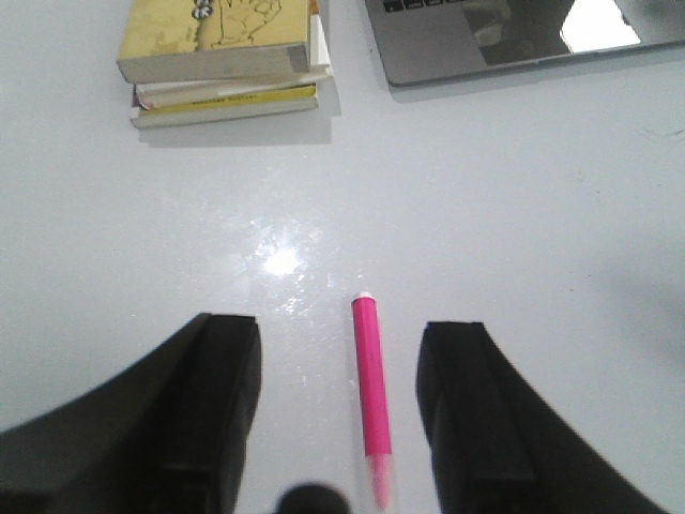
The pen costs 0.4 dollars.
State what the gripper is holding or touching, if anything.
Nothing; its jaws are open.
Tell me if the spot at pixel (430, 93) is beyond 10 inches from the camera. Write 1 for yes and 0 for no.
1
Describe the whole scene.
A glossy white surface holds a small stack of books with a yellow cover on top, and part of a grey laptop is visible at the upper right. A slim bright pink pen-like object lies between two open black gripper fingers at the bottom. A bright light reflects off the surface near the middle.
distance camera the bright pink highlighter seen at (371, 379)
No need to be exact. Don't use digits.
Twelve inches.
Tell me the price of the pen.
The pen costs 0.4 dollars.
